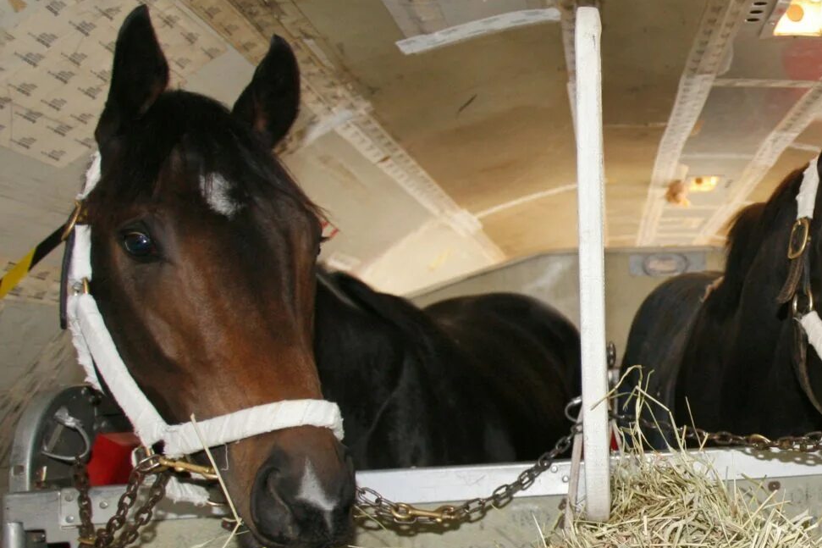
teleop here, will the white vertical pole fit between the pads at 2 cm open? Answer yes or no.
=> No.
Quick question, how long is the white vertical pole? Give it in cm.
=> 84 cm.
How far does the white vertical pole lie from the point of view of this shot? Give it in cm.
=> 205 cm.
